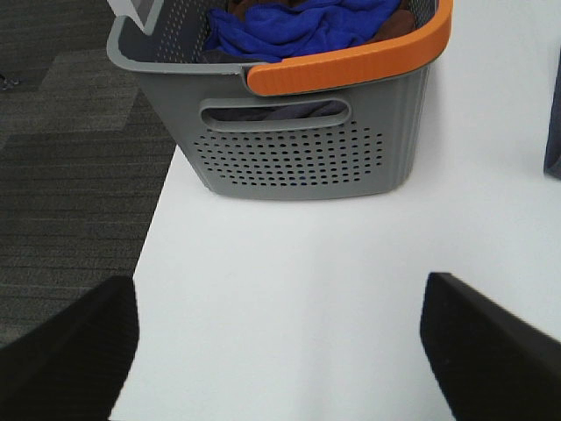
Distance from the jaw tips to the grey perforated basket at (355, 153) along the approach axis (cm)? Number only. 26.9
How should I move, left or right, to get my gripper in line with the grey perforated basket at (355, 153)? right
